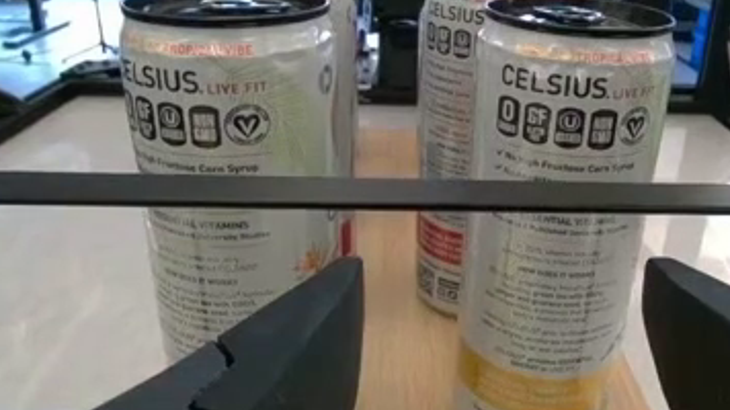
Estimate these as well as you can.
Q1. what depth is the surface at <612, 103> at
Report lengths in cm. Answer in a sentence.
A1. It's roughly 17.7 centimetres from the lens.

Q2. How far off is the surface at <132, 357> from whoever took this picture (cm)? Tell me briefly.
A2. Maybe 35.4 centimetres.

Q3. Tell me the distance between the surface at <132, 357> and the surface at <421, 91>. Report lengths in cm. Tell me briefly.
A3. 20.0 centimetres

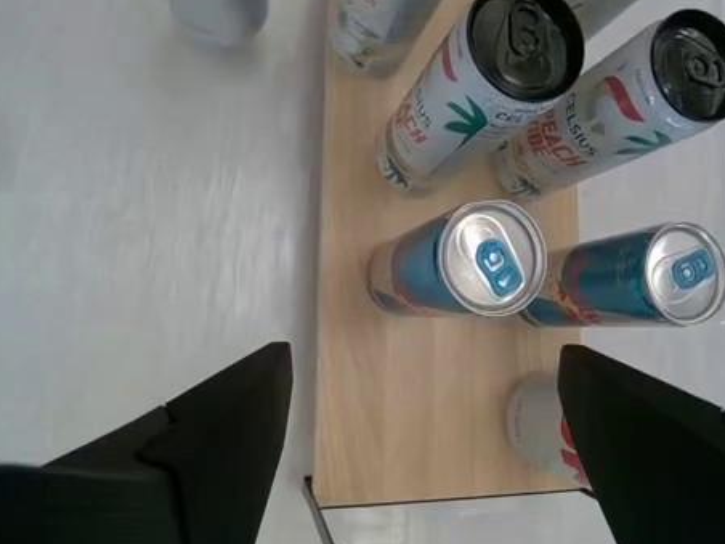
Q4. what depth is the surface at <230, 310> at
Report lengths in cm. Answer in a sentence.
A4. It's roughly 37.1 centimetres from the lens.

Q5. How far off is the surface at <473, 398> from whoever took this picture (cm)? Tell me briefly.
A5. Maybe 35.9 centimetres.

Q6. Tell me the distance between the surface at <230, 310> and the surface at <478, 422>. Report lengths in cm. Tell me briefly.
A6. 19.2 centimetres

